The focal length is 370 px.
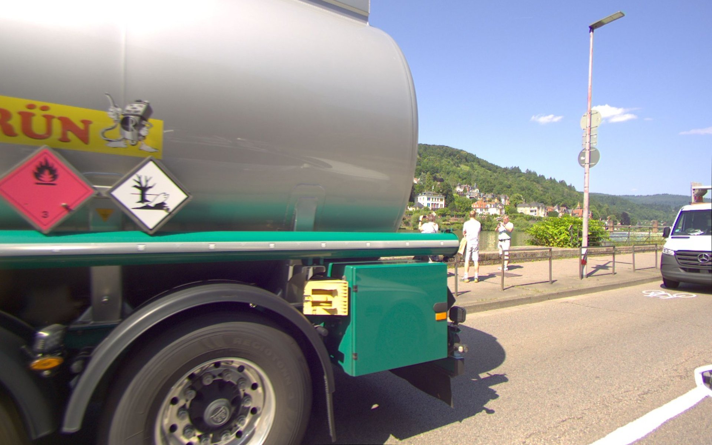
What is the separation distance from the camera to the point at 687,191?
1160cm

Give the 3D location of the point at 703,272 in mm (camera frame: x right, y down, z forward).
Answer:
(8419, 1098, 8921)

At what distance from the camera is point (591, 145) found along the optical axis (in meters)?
10.5

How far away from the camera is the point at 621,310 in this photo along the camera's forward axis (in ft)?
21.8

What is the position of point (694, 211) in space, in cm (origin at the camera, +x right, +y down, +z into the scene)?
(1045, -41, 1138)

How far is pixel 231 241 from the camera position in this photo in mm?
1888

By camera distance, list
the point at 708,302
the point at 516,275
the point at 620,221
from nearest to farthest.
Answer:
the point at 708,302 → the point at 516,275 → the point at 620,221

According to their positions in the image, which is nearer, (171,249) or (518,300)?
(171,249)

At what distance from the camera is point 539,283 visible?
349 inches

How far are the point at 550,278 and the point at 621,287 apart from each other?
5.71 ft

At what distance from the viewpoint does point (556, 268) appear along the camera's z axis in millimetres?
11702

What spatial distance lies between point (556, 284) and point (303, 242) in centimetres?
838

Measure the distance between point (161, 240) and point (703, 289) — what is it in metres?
11.7

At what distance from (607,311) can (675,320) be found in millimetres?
927

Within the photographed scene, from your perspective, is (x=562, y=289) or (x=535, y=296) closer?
(x=535, y=296)

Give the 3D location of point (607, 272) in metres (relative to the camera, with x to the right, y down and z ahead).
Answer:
(7.46, 1.36, 10.95)

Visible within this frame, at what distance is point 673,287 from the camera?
9.05m

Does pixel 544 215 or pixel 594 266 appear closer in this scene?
pixel 594 266

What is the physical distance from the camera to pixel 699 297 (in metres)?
7.73

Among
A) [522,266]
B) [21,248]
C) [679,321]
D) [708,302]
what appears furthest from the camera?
[522,266]

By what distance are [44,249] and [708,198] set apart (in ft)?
54.3

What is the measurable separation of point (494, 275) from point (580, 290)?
202 centimetres

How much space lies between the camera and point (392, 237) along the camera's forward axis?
7.89ft
